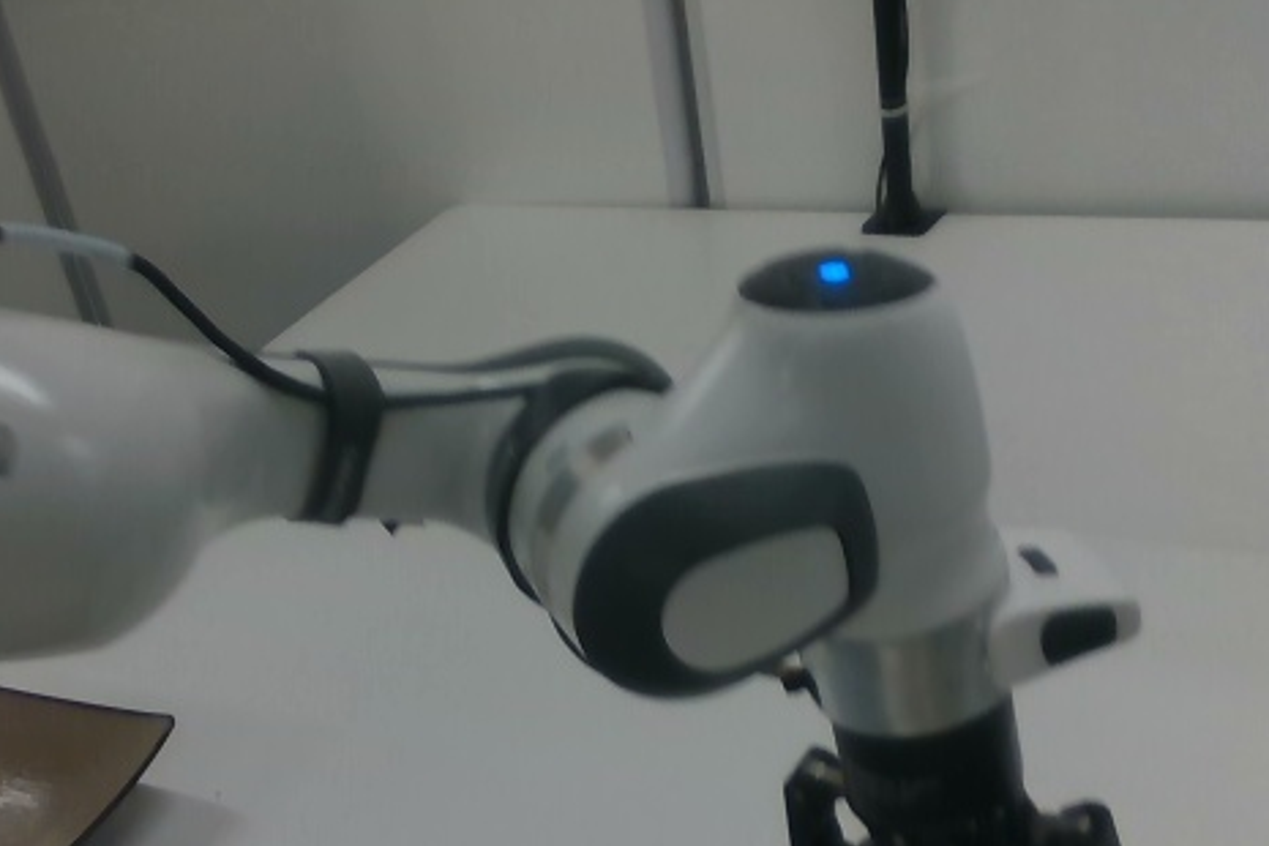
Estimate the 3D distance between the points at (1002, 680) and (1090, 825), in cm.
7.9
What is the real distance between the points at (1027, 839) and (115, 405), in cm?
41.1
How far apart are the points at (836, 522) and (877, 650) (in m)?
0.077
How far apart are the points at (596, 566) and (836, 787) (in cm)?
23.0
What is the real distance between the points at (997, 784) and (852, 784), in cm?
5.8
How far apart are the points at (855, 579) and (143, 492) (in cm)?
24.6
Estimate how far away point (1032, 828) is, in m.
0.683
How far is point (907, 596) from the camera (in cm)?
61.0
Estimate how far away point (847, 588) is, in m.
0.579
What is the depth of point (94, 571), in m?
0.488
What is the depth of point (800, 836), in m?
0.760
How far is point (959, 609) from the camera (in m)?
0.618
